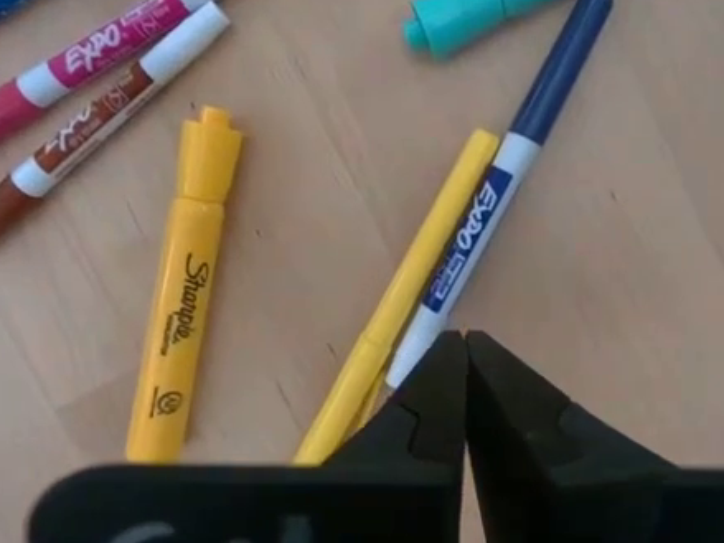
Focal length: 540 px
Is point (188, 89) at a shallower depth than the blue cap at (564, 66)? Write 1 for yes and 0 for no. 0
From the camera, how far is point (681, 131)? In centimetres, please. 15.5 cm
Which has the lower depth value, point (352, 60) or point (218, 444)? point (352, 60)
Could you figure out which of point (591, 190) and point (221, 395) is farther away? point (221, 395)
